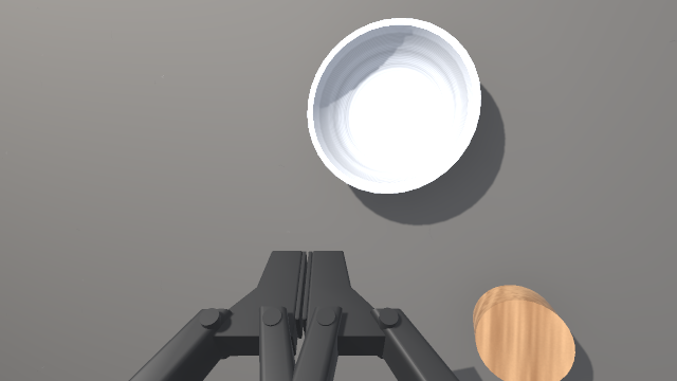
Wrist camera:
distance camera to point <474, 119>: 136 millimeters
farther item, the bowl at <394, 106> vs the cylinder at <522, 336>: the bowl
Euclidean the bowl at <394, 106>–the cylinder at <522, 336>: 116 millimeters
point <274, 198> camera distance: 193 millimeters
